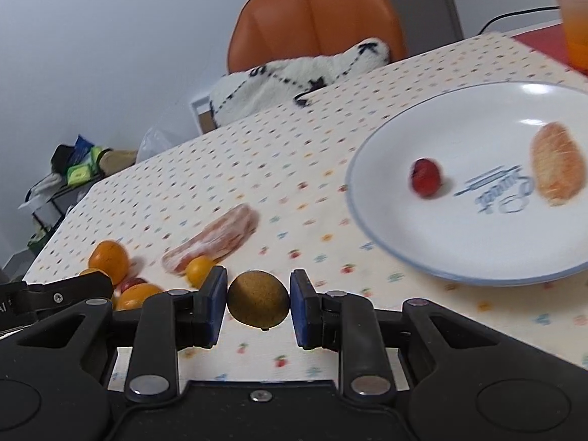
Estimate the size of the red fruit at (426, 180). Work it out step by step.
Real size ≈ 2.7 cm
Endpoints: (426, 158), (426, 199)
Size in pixels = 199 - 158 = 41 px
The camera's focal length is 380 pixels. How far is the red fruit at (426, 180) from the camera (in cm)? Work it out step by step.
Depth = focal length × real size / size in pixels = 380 × 2.7 / 41 = 25.0 cm
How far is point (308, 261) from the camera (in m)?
0.25
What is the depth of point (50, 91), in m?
1.76
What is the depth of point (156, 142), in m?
1.64
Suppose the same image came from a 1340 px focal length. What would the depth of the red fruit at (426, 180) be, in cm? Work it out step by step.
Depth = focal length × real size / size in pixels = 1340 × 2.7 / 41 = 88.2 cm
